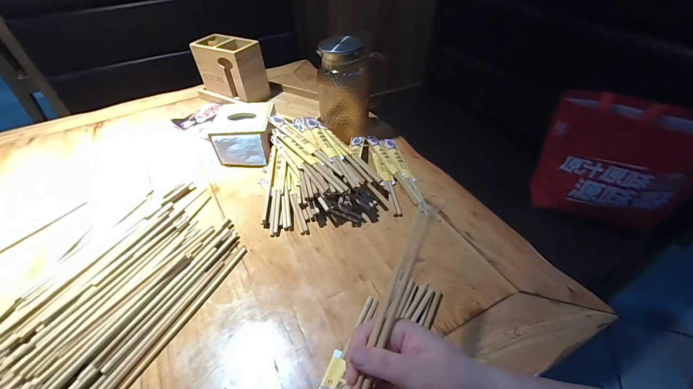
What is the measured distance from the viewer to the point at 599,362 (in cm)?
120.4

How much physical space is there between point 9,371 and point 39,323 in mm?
57

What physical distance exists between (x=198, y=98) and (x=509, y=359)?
1.013 m

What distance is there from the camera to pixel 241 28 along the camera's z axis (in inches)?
66.37

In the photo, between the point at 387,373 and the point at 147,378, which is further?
the point at 147,378

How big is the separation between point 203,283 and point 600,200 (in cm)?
102.5

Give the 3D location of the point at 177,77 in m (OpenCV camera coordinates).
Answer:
(-0.934, -0.648, 1.720)

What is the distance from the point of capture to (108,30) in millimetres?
1463

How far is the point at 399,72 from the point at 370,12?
1.353 feet

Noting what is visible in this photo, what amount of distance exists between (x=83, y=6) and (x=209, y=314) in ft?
5.430

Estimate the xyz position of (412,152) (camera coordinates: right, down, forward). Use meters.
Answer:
(0.149, -0.095, 0.703)

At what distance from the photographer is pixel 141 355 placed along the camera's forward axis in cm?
40.2

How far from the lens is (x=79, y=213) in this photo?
61.5 centimetres

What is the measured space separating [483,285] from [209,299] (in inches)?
16.07

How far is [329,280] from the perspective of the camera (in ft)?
1.565

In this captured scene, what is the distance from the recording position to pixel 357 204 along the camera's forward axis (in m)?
0.566

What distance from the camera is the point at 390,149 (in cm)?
70.6

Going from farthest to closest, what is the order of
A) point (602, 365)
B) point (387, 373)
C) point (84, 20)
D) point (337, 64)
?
point (84, 20) → point (602, 365) → point (337, 64) → point (387, 373)

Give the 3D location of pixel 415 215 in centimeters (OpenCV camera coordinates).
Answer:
(12.3, 3.8, 55.4)

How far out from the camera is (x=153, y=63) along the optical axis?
1.639 meters

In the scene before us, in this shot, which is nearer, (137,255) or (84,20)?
(137,255)

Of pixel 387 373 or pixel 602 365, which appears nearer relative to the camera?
pixel 387 373

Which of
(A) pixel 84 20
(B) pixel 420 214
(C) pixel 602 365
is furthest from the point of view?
(A) pixel 84 20
